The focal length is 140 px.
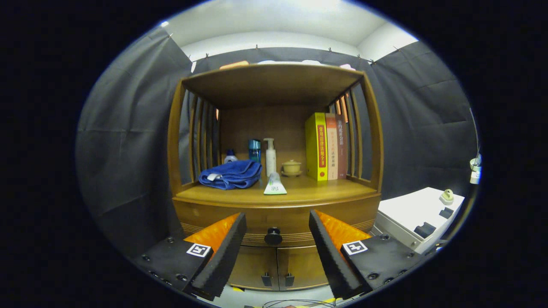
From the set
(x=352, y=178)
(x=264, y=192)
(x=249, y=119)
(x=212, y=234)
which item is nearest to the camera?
(x=212, y=234)

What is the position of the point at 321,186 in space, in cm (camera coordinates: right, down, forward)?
(13.7, 9.6, 41.9)

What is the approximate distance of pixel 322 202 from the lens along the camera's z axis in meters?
0.296

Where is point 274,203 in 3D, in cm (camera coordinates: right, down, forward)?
(-0.7, 11.4, 30.2)

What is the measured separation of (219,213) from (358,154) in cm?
45.8

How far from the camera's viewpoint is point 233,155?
0.623 metres

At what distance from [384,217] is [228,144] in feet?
2.594

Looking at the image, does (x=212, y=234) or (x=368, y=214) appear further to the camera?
(x=368, y=214)

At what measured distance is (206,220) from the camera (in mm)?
293

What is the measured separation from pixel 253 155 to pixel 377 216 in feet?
2.028

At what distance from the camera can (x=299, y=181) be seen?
1.660 ft

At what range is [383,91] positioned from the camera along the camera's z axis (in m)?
0.970

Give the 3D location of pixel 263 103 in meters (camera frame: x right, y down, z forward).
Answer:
(-0.067, -0.306, 0.619)

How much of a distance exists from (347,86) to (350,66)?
1.097 meters

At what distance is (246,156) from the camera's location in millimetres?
666

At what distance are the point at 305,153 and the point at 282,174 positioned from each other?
0.164 metres

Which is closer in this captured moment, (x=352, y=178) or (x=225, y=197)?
(x=225, y=197)

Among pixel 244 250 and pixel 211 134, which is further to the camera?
pixel 211 134

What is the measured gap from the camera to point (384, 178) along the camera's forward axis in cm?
98.6

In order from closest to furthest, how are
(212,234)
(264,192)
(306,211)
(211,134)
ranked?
(212,234) → (306,211) → (264,192) → (211,134)

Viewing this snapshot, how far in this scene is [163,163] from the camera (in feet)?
2.345

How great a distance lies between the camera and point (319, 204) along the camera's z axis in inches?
11.49

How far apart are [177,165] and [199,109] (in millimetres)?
275
